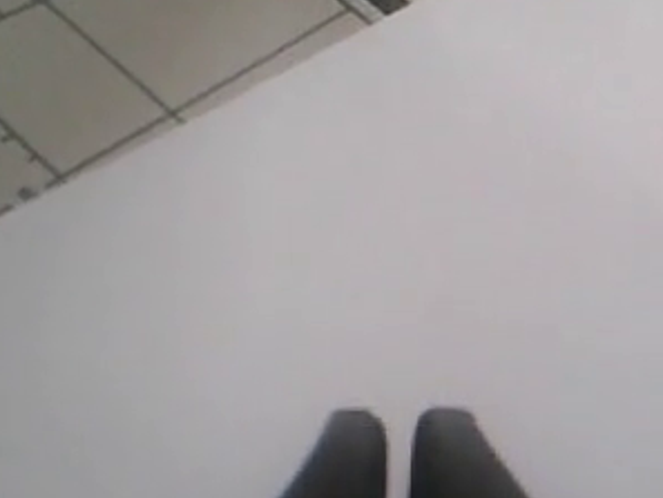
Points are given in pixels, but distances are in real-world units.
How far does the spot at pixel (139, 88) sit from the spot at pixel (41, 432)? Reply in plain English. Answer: That's roughly 5.9cm.
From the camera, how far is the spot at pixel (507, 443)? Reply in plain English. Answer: About 14.2cm from the camera.
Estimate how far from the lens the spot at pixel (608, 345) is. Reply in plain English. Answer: About 15.4cm.
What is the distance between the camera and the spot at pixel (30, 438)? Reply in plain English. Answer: I'd estimate 13.3cm.
